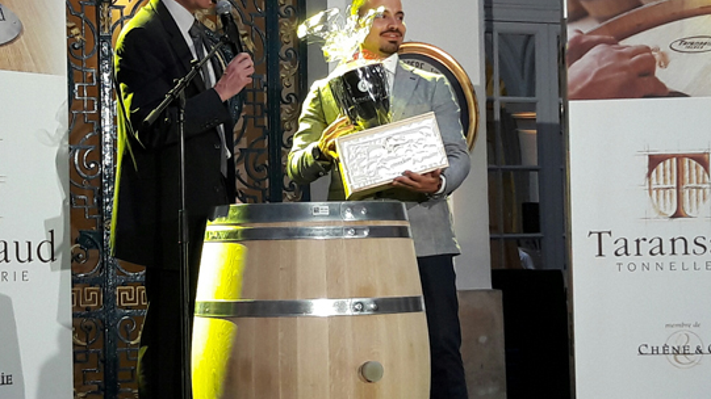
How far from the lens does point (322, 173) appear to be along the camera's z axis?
3.54m

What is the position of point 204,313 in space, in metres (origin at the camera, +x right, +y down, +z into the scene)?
(-0.34, 0.26, 2.76)

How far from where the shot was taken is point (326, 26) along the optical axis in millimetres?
3540

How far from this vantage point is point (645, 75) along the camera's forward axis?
17.3 feet

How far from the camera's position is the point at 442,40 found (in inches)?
216

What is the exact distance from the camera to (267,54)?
5.40 meters

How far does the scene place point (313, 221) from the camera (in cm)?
266

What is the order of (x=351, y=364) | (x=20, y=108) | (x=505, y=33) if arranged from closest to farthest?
(x=351, y=364)
(x=20, y=108)
(x=505, y=33)

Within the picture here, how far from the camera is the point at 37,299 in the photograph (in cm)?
431

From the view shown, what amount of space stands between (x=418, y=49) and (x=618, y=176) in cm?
103

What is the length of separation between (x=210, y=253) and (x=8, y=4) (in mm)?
1893

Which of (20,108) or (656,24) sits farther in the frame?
(656,24)

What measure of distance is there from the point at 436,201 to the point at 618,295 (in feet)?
6.49

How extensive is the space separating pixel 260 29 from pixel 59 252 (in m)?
1.57

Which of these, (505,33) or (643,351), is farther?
(505,33)

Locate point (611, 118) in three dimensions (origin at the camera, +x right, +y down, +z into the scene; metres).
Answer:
(1.10, -0.35, 5.27)

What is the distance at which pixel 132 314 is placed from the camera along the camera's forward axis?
5202 millimetres

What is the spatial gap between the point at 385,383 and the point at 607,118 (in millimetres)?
2898

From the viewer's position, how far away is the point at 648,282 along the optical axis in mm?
5219

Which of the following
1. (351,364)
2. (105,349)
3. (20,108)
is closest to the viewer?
(351,364)

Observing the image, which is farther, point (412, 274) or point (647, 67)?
point (647, 67)

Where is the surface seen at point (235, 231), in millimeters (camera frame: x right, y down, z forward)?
(-267, 72, 2718)

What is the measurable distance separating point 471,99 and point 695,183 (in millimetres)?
1037
